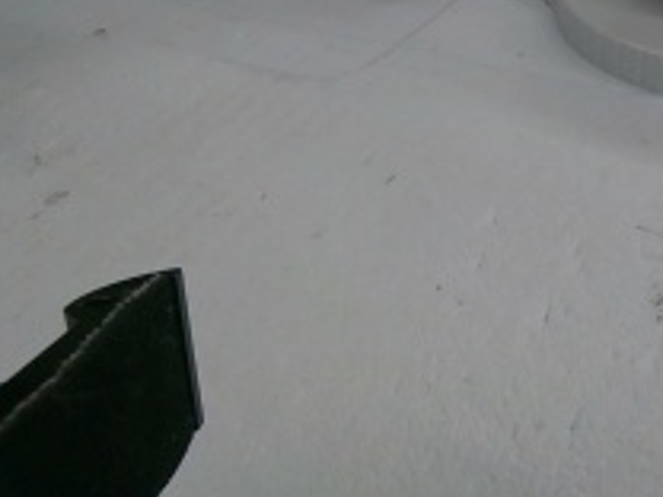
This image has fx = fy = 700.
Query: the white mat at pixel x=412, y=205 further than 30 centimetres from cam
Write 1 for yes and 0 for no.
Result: 0
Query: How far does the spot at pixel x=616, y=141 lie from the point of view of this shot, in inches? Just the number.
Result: 8.6
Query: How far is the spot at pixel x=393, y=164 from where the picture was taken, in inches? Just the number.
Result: 9.4
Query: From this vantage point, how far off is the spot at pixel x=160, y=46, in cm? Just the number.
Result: 35.6
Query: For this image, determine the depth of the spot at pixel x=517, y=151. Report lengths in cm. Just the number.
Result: 22.7
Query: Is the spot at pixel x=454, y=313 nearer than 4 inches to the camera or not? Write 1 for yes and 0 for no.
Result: 0
